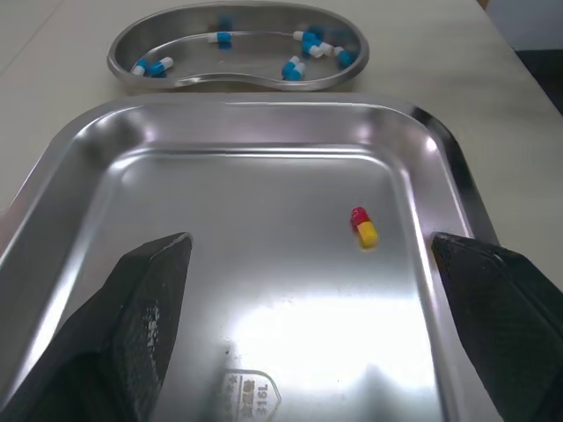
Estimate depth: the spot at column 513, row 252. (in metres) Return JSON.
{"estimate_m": 0.075}
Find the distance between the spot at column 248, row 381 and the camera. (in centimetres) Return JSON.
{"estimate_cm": 13.3}
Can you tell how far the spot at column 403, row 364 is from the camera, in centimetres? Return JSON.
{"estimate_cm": 13.5}
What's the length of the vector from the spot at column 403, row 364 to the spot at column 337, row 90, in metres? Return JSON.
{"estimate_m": 0.168}
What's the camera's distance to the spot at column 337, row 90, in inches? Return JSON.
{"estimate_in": 8.9}
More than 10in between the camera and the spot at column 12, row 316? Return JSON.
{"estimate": false}
